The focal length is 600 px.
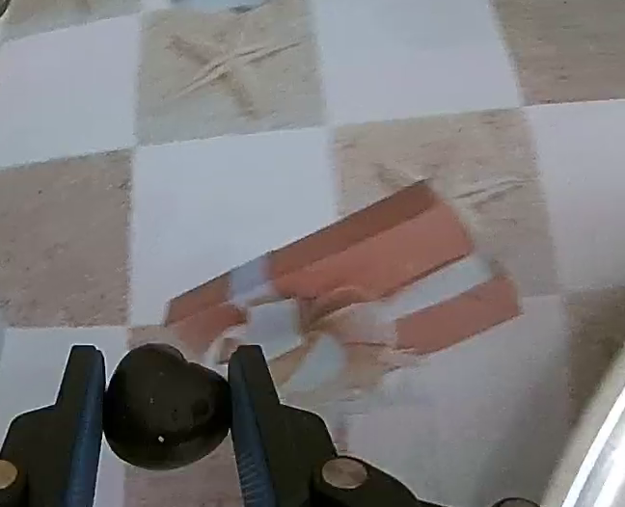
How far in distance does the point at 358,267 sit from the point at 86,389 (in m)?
0.097

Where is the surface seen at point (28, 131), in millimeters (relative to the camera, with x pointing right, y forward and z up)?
(-107, 203, 46)

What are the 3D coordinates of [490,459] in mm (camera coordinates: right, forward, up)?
(53, 157, -58)

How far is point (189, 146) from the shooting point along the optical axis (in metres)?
0.194

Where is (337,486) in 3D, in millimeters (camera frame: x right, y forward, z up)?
(5, 81, -33)

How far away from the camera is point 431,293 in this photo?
0.172m

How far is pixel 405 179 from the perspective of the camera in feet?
0.601

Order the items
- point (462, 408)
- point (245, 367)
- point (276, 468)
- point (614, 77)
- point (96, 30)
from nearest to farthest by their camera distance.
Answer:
point (276, 468) → point (245, 367) → point (462, 408) → point (614, 77) → point (96, 30)

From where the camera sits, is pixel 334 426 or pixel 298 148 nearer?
pixel 334 426

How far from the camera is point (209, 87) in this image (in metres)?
0.200

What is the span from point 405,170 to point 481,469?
0.093 m

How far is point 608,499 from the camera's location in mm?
147

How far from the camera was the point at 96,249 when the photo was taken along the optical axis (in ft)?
0.611

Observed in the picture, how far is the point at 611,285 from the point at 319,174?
0.100 metres

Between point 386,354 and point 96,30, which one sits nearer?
point 386,354

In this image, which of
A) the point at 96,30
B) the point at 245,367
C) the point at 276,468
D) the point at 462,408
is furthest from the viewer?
the point at 96,30

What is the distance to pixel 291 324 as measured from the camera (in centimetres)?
17.3

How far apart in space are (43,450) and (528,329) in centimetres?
13.5

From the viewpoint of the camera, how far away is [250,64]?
20.1 centimetres

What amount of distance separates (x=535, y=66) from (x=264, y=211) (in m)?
0.108

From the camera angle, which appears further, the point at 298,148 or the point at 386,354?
the point at 298,148

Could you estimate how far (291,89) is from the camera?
196 millimetres

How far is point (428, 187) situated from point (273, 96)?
0.061 meters
